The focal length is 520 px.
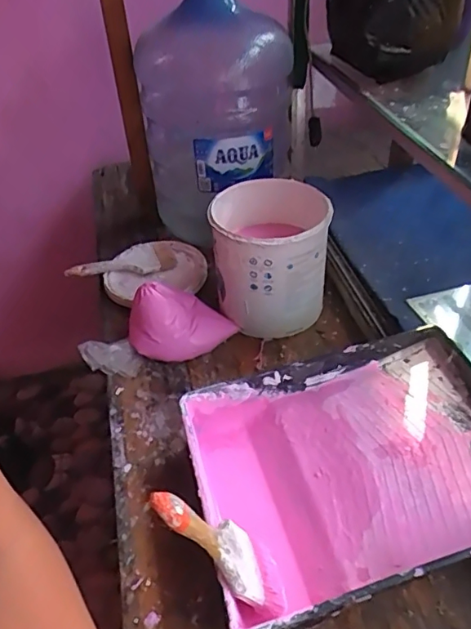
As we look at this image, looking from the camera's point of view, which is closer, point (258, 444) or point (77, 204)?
point (258, 444)

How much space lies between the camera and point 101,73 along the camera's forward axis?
3.778 feet

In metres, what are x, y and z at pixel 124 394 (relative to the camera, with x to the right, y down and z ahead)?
(-0.160, 0.115, 0.760)

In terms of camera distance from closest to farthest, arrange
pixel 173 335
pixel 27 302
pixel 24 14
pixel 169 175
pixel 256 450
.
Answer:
pixel 256 450 → pixel 173 335 → pixel 169 175 → pixel 24 14 → pixel 27 302

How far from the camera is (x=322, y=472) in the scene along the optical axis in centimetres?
59.3

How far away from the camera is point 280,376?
2.173 feet

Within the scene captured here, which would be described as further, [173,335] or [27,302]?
[27,302]

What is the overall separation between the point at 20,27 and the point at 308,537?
1177 mm

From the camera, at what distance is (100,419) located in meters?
1.652

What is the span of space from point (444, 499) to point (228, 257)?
41.9 cm

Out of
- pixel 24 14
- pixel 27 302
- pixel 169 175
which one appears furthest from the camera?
pixel 27 302

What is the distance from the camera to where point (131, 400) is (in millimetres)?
749

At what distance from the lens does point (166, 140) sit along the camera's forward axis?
898 millimetres

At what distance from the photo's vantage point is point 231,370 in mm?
779

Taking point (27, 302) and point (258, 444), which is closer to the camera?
point (258, 444)

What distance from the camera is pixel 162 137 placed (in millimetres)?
902

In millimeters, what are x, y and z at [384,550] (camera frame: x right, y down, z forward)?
(147, 233, 514)

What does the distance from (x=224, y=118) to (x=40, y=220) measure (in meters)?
0.793

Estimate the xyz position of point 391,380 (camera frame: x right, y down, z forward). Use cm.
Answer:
(20.0, 8.4, 66.8)

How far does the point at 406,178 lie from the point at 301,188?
0.354 metres

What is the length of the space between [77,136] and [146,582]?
3.489 ft

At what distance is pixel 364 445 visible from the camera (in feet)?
2.001

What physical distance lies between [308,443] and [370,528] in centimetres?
12.1
